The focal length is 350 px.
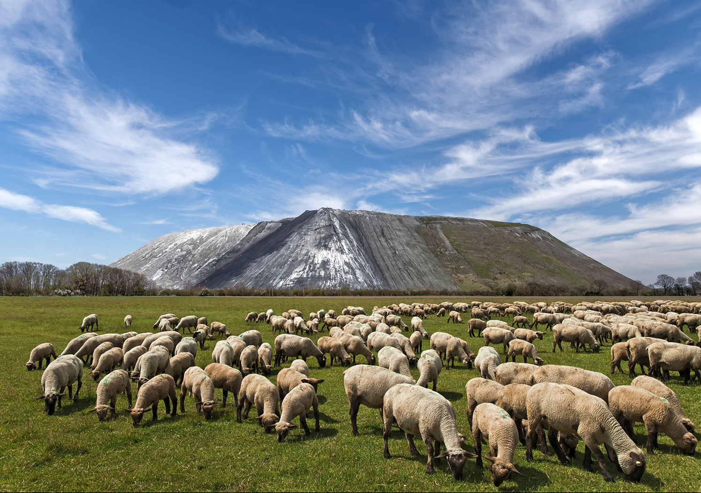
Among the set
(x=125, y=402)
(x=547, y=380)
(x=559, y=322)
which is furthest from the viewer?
(x=559, y=322)

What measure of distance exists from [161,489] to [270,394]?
4084mm

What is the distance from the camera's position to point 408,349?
18.9 m

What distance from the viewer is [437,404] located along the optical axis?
8797mm

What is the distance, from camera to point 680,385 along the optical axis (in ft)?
49.6

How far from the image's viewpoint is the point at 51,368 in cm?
1329

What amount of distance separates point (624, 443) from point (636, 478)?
683mm

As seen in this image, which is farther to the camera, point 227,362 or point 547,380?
point 227,362

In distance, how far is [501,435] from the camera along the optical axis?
816cm

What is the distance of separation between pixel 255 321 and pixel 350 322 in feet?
46.5

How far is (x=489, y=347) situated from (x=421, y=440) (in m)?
6.29

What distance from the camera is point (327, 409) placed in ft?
43.3

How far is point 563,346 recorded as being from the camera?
25.9 m

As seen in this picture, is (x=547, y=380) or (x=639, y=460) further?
(x=547, y=380)

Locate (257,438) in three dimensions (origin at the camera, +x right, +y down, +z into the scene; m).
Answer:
(-2.81, 5.77, 10.45)

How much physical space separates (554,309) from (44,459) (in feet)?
150

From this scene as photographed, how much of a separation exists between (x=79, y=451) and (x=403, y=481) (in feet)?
29.0

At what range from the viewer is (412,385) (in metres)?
9.81

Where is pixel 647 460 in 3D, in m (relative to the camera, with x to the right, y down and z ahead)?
(7.65, 5.51, 8.95)

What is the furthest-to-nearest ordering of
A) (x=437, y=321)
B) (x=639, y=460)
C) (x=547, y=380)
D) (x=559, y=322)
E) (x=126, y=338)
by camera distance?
(x=437, y=321)
(x=559, y=322)
(x=126, y=338)
(x=547, y=380)
(x=639, y=460)

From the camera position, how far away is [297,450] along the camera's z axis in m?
9.68

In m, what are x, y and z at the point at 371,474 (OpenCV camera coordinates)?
(0.51, 5.51, 8.38)

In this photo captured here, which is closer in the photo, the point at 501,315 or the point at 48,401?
the point at 48,401
